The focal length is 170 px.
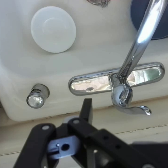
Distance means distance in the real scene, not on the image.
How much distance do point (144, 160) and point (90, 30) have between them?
549mm

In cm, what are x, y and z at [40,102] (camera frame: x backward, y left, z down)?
(-41.8, 10.0, 4.3)

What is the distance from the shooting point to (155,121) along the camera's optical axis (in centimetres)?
40.9

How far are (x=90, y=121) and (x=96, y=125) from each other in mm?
315

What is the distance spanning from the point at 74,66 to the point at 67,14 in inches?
7.61

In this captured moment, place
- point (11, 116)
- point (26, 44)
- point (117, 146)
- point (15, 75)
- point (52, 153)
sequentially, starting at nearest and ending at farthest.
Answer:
point (117, 146) < point (52, 153) < point (15, 75) < point (11, 116) < point (26, 44)

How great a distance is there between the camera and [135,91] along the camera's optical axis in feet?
1.481

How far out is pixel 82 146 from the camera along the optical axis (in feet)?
0.342

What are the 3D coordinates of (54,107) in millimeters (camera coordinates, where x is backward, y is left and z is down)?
(-478, 80, 64)

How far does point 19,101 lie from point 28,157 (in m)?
0.411

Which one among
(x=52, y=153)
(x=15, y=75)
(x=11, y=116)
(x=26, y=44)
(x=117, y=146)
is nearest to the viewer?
(x=117, y=146)

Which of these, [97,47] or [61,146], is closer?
[61,146]

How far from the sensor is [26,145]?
0.317ft

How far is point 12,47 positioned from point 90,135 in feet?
1.507

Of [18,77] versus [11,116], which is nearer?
[18,77]

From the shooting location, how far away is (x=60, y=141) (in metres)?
0.113

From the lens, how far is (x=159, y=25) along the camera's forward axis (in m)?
0.517

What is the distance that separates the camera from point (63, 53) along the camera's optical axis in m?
0.570

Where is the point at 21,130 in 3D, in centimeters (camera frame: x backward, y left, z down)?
(-48.1, 16.5, 12.4)

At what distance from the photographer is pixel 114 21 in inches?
22.24

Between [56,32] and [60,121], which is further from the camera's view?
[56,32]

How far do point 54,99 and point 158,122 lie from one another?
276mm

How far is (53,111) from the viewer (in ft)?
1.587
